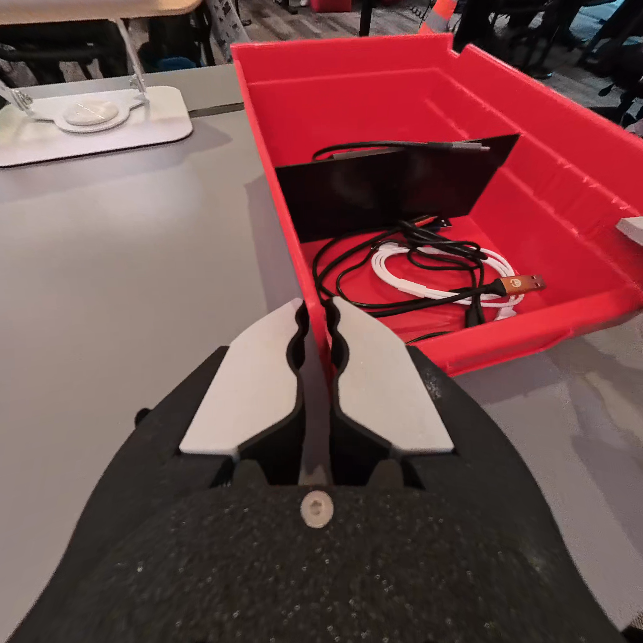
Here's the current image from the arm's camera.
What's the distance from my viewpoint to the spot at pixel x=632, y=159? I need it in mm. Just the number. Answer: 158
Which is closer to the camera if you compare the spot at pixel x=56, y=474 and the spot at pixel x=295, y=405? Answer: spot at pixel x=295, y=405
Find the distance between the spot at pixel x=206, y=391 and the camera. I need it in mm. Just the number. Answer: 77
What depth does the camera see the spot at pixel x=88, y=161 at? I need it in mm. Just the number. Answer: 309
